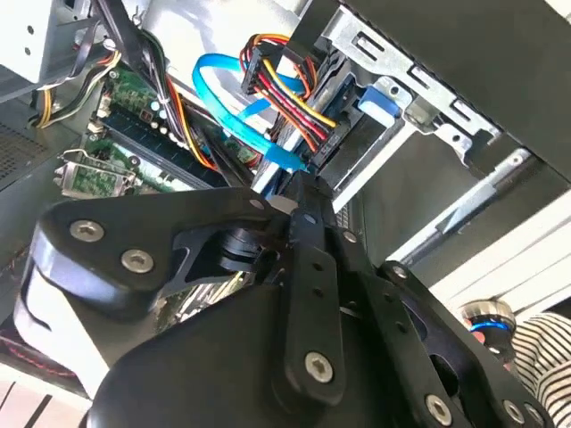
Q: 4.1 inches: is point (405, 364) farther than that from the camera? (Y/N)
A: N
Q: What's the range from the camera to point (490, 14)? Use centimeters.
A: ~11.5 centimeters
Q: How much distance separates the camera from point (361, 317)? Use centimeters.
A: ~9.4 centimeters
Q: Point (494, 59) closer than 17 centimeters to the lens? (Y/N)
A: Y
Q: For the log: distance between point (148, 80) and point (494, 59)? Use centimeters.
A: ~21.2 centimeters
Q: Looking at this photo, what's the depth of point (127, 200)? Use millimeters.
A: ~90 millimeters
